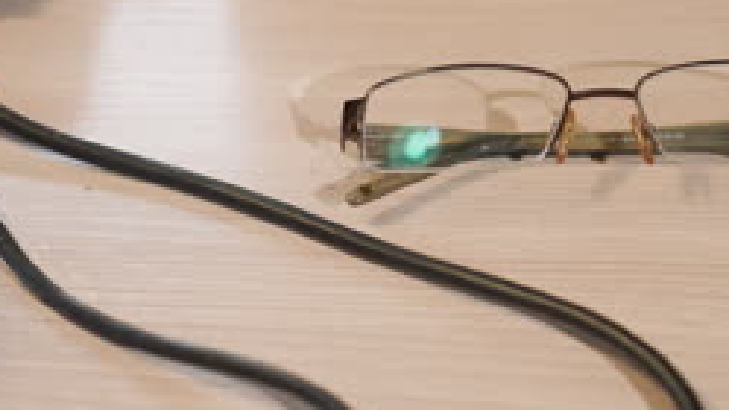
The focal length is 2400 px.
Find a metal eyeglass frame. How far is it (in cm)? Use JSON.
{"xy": [610, 142], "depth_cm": 61.5}
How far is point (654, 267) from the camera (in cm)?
58.8
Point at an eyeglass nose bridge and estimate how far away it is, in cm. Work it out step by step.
Location: (633, 121)
Opposite edges: (560, 124), (648, 124)
Apparent span = 648 - 560 = 88 px
Physical span ≈ 2.2 cm
Depth = focal length * physical span / apparent span = 2400 * 2.2 / 88 = 60.0 cm
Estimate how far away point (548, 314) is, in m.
0.58
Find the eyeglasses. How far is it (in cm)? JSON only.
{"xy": [657, 124], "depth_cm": 62.1}
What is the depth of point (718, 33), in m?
0.65
